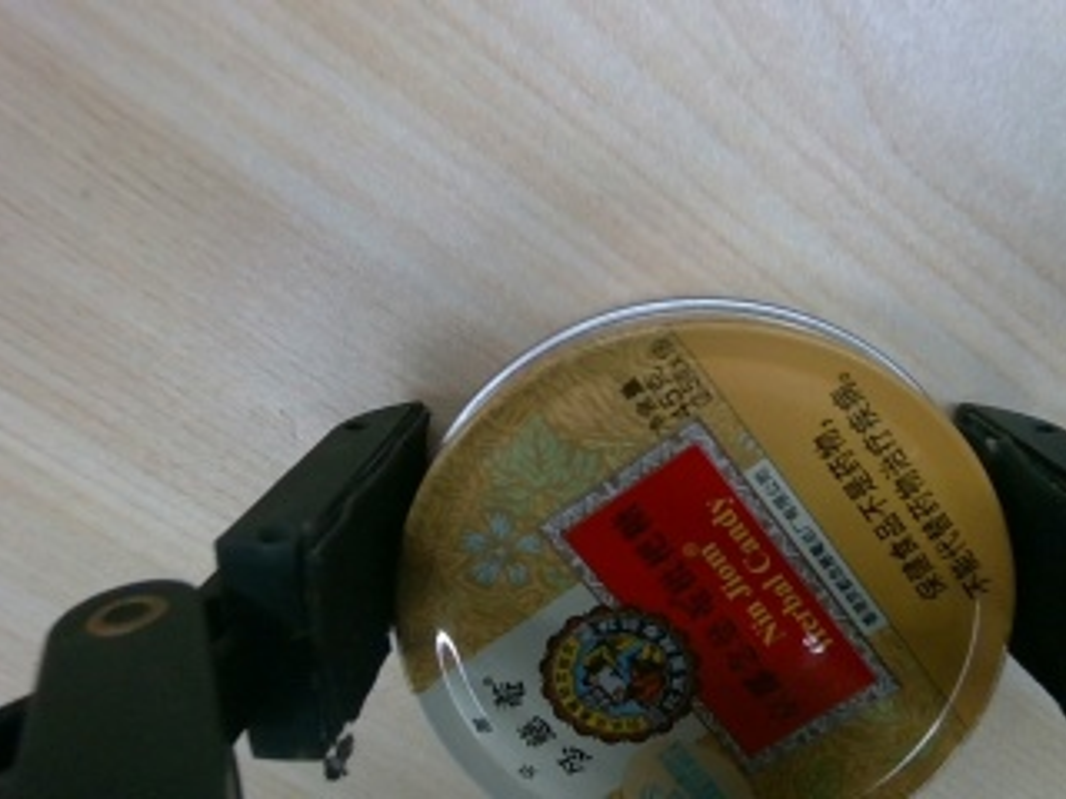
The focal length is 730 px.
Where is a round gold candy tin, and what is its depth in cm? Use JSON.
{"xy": [707, 597], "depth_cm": 8.0}
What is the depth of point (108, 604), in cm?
6.0
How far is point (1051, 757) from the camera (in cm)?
11.4
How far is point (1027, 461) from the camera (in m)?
0.075
